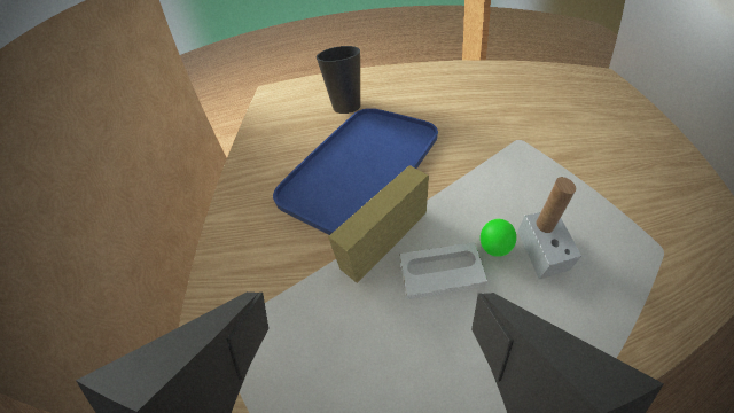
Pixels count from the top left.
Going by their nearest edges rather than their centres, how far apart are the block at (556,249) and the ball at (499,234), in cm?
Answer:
1.9
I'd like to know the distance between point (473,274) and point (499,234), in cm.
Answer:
5.1
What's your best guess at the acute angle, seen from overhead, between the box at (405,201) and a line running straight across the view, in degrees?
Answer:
47
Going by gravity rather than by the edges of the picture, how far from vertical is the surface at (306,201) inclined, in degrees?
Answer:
90
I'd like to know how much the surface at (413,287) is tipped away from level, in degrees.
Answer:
1
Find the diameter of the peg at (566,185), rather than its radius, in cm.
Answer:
2.4
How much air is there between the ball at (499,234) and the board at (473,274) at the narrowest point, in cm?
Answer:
0.6
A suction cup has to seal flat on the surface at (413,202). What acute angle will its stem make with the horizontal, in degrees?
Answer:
0
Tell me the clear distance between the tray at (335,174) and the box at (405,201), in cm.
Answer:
0.7
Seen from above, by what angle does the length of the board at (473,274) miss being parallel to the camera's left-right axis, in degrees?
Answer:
5
